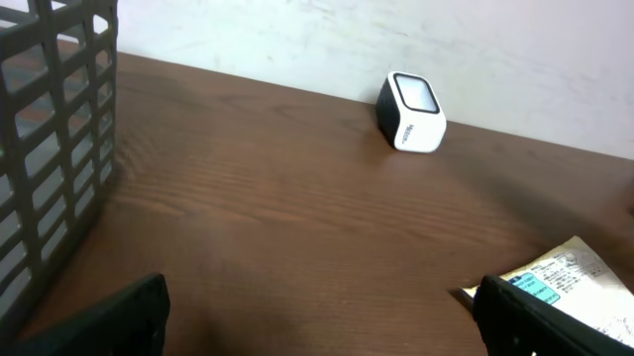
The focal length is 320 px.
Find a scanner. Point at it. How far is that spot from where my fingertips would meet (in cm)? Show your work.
Where the fingertips would meet: at (316, 292), depth ≈ 9.5 cm
Scanner: at (411, 111), depth ≈ 48.7 cm
Forward = object depth − fingertip depth = 48.7 − 9.5 = 39.2 cm
Right of the fingertips ≈ 14.0 cm
Down from the fingertips ≈ -13.7 cm
Total distance = √(forward² + right² + down²) = √(39.2² + 14.0² + (-13.7)²) = 43.8 cm
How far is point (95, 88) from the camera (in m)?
0.204
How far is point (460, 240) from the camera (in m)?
0.381
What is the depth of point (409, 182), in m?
0.451
